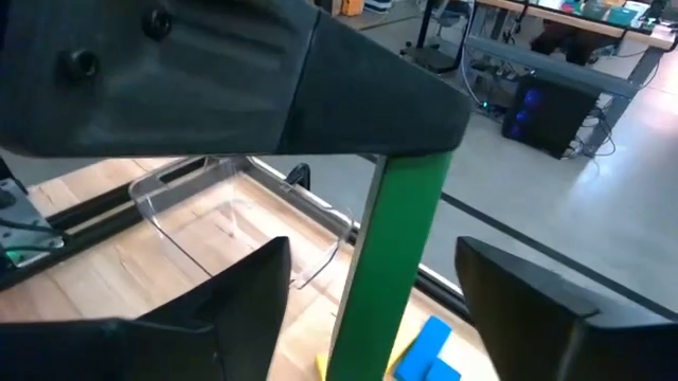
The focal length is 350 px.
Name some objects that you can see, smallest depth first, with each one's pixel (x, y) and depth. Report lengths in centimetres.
- blue block: [414, 366]; 37.8 cm
- yellow block: [405, 337]; 40.5 cm
- wooden desk: [131, 273]; 44.8 cm
- clear plastic bin: [215, 212]; 55.0 cm
- black computer tower: [547, 112]; 251.1 cm

